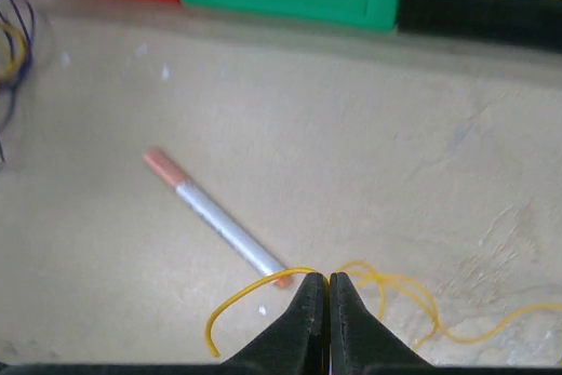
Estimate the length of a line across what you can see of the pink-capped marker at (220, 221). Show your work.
Actual size ≈ 11.3 cm
Edges: (146, 151), (274, 272)
Size in pixels = √((274 − 146)² + (272 − 151)²) = 176 px
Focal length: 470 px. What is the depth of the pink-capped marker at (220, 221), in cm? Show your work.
Depth = focal length × actual size ÷ size in pixels = 470 × 11.3 ÷ 176 = 30.2 cm
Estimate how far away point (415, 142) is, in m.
0.28
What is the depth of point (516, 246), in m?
0.28
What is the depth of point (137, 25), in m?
0.30
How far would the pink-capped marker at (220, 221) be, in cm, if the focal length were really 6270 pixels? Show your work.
Depth = focal length × actual size ÷ size in pixels = 6270 × 11.3 ÷ 176 = 402.6 cm
